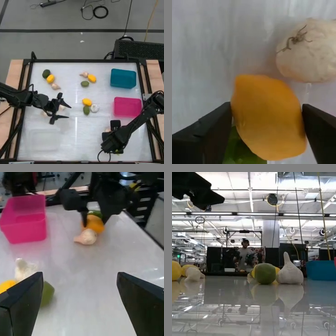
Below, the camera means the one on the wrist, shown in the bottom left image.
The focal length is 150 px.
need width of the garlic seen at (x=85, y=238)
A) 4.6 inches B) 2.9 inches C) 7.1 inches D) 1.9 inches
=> D
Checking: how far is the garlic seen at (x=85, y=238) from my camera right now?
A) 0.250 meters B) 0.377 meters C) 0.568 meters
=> B
